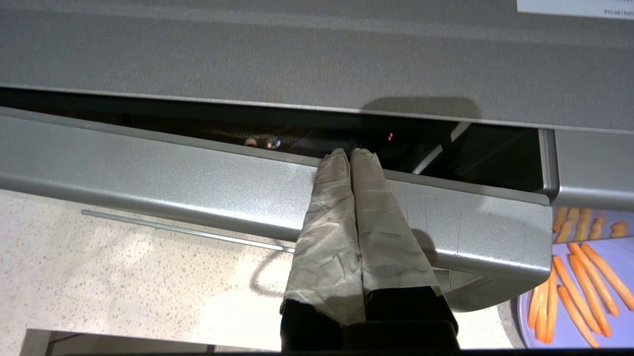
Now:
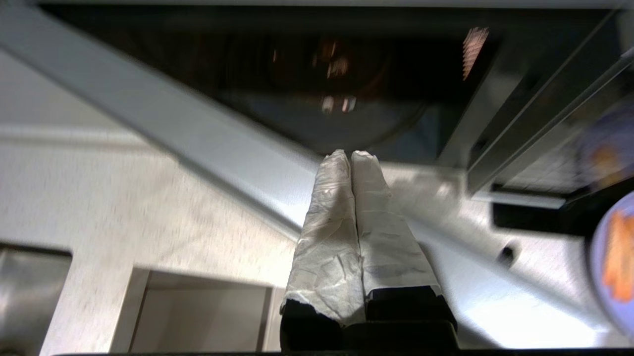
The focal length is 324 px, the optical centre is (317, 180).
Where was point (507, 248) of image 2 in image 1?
hidden
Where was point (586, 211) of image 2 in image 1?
hidden
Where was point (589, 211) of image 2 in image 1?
hidden
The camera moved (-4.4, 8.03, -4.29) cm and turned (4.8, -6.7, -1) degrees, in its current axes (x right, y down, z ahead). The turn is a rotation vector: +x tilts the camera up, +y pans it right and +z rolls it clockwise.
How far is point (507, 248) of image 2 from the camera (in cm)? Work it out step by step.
Match in image 1: hidden, so can't triangulate
Estimated depth ≈ 39.6 cm
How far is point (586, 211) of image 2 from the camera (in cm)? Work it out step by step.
Match in image 1: hidden, so can't triangulate
Estimated depth ≈ 38.6 cm
